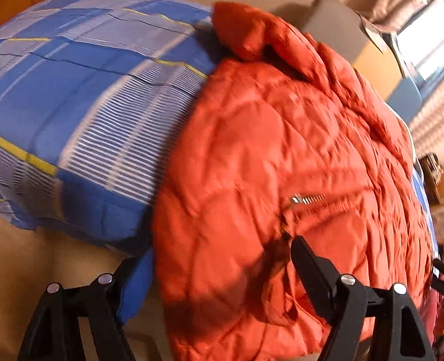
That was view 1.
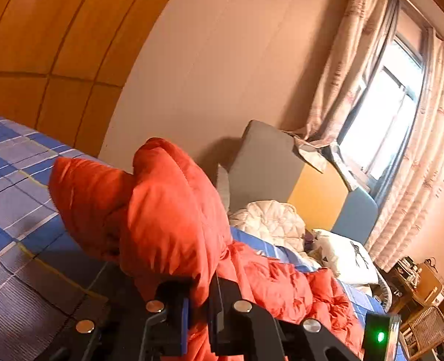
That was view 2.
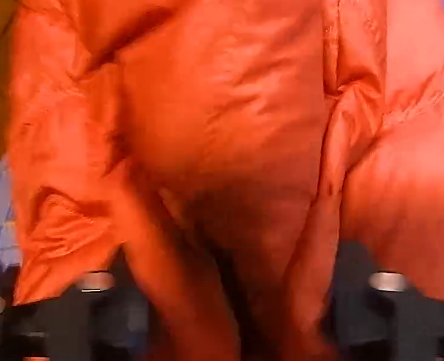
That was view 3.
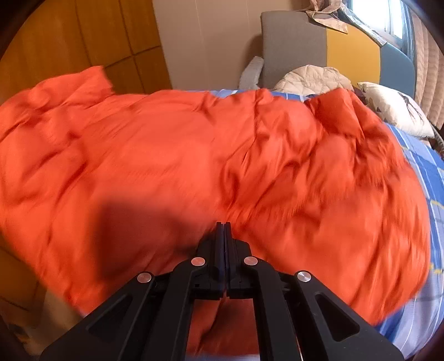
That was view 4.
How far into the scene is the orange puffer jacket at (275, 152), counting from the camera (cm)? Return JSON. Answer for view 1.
{"answer_cm": 12.3}

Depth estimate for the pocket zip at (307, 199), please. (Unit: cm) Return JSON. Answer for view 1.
{"answer_cm": 11.8}

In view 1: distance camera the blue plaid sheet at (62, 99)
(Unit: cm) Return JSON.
{"answer_cm": 10.7}

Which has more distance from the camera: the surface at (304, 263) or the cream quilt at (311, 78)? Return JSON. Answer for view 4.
{"answer": "cream quilt at (311, 78)"}

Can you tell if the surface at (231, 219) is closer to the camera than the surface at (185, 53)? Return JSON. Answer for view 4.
{"answer": true}

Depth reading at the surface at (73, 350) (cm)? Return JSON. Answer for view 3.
{"answer_cm": 6.2}

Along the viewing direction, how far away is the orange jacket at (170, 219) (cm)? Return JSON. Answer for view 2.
{"answer_cm": 8.5}

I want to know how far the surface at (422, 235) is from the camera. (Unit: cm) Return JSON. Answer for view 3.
{"answer_cm": 10.1}

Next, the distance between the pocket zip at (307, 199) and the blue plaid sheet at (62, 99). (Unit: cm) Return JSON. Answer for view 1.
{"answer_cm": 19.1}

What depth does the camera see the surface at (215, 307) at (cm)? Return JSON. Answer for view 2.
{"answer_cm": 7.4}

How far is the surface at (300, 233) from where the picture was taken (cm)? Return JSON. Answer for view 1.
{"answer_cm": 10.9}

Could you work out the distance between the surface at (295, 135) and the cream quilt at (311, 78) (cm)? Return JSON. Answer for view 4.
{"answer_cm": 68.4}

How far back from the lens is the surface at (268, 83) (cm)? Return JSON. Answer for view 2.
{"answer_cm": 130.2}

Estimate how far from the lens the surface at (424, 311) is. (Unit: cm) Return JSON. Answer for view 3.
{"answer_cm": 6.5}

